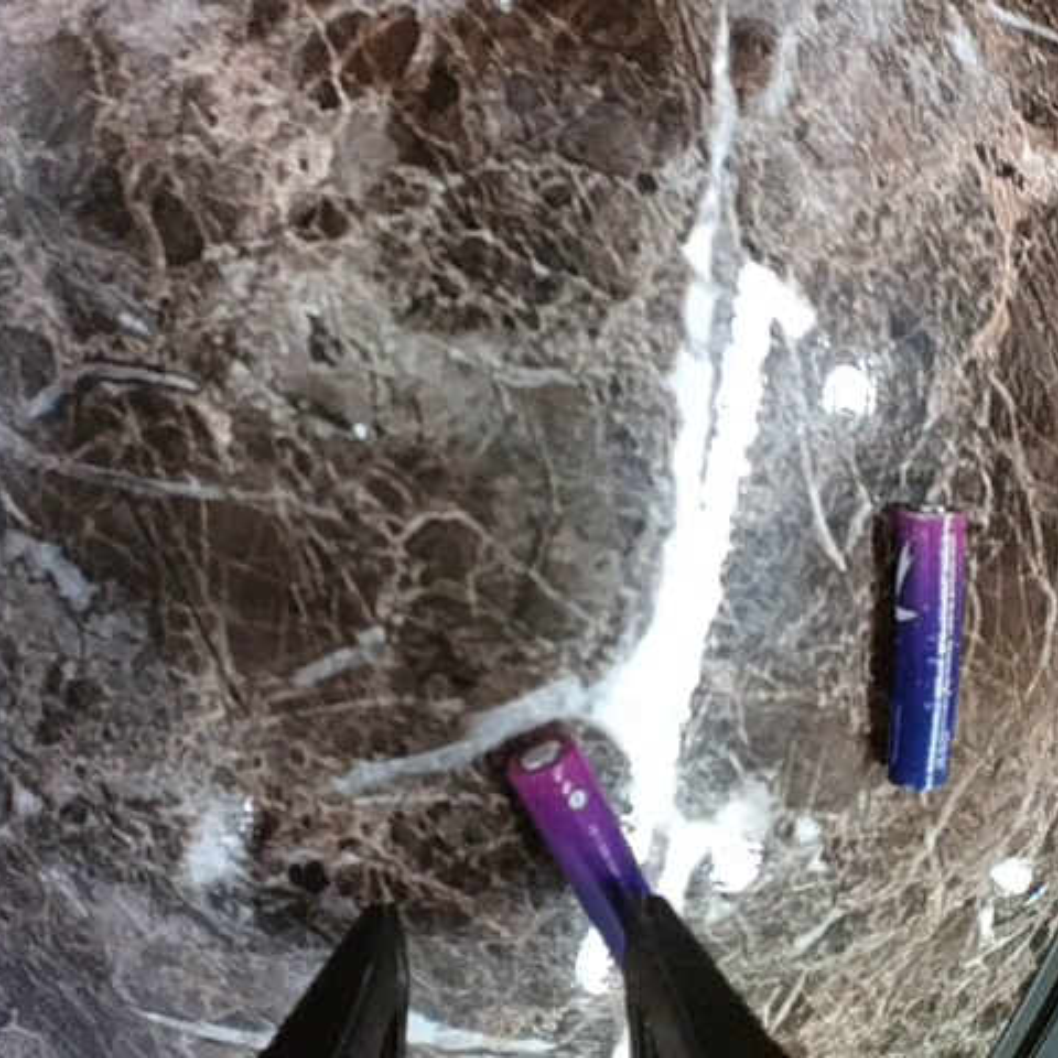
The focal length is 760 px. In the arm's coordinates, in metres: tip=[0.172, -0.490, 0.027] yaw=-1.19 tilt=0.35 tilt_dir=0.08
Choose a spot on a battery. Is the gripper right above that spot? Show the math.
Battery: at (931, 534)
Where the gripper would land: (509, 893)
Gap right in the picture ≈ 0.059 m
Gap up in the picture ≈ 0.053 m
Picture right, in the arm's axes = (cos(yaw), sin(yaw)) = (cos(-1.19), sin(-1.19)) = (0.372, -0.928)
Picture up, in the arm's axes = (-sin(yaw), cos(yaw)) = (0.928, 0.372)
Move = gap right · picture right + gap up · picture up = 0.059 · (0.372, -0.928) + 0.053 · (0.928, 0.372) = (0.071, -0.035) m
Goal = tip + move = (0.172, -0.490) + (0.071, -0.035) = (0.243, -0.525) m
Distance to move = √(0.071² + (-0.035)²) = 0.079 m
Lined up (within 0.02 m)? 0.079 ≥ 0.02, so no
